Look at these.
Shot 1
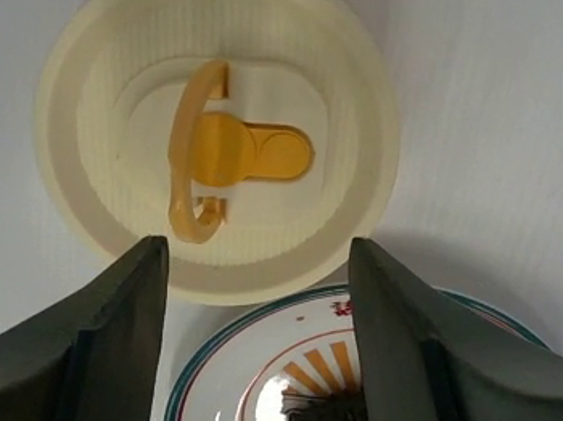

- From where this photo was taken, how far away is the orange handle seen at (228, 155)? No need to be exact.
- I'd say 20 centimeters.
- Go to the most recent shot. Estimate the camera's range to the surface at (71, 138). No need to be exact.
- It's about 20 centimeters away.
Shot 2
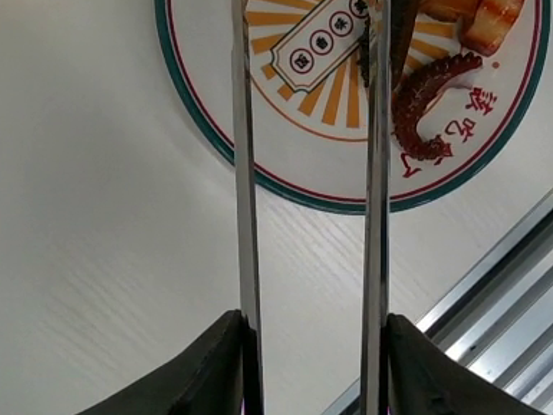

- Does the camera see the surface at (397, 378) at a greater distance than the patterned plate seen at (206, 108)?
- Nope
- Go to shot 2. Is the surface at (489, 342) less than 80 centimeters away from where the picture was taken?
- Yep
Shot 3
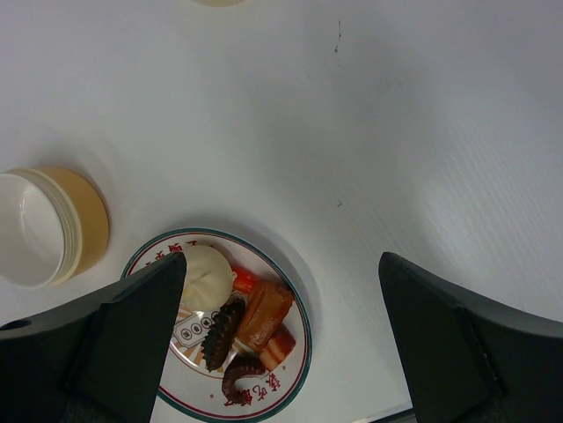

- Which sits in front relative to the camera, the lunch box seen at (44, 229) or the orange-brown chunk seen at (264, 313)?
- The orange-brown chunk.
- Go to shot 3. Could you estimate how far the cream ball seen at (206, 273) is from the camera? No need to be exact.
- Its depth is about 28 centimeters.
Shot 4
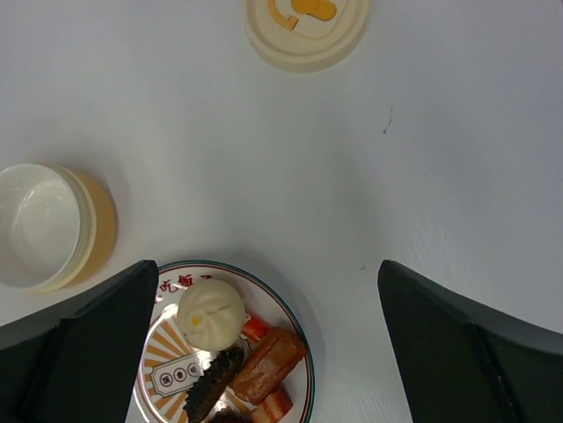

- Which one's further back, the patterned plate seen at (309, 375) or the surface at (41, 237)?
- That would be the surface at (41, 237).
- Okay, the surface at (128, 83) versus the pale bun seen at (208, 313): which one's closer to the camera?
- The pale bun seen at (208, 313) sits closer.
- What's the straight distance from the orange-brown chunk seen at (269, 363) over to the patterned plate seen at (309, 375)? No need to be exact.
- That's roughly 3 centimeters.
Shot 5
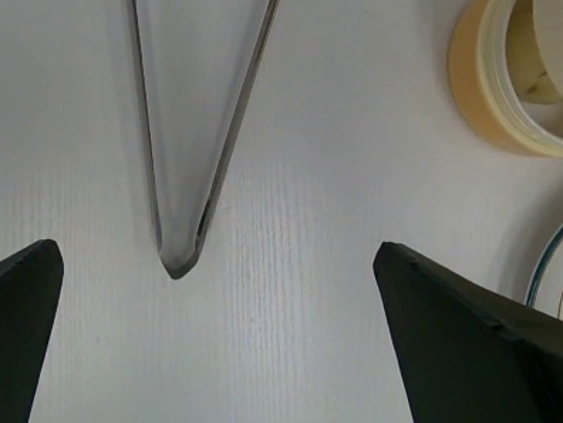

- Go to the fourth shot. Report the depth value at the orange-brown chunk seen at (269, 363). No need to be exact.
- Maybe 31 centimeters.
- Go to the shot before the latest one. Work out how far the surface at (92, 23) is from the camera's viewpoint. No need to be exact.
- Somewhere near 40 centimeters.
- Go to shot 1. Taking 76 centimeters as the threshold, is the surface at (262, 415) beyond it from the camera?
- Nope
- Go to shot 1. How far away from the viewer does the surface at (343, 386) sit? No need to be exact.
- It's 31 centimeters away.
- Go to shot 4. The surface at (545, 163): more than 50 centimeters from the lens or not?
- Nope
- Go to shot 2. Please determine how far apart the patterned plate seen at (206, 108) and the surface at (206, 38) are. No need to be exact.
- Looks like 3 centimeters.
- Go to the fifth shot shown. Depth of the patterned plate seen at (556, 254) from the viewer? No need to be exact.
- About 36 centimeters from the camera.
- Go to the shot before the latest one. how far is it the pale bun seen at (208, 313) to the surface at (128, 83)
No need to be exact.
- 24 centimeters or so.
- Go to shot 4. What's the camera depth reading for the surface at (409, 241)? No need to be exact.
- Roughly 34 centimeters.
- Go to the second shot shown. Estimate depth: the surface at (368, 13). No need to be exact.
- 29 centimeters, roughly.
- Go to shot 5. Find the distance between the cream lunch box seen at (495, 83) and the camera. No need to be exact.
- That's 31 centimeters.
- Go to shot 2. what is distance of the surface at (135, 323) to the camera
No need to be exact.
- About 29 centimeters.
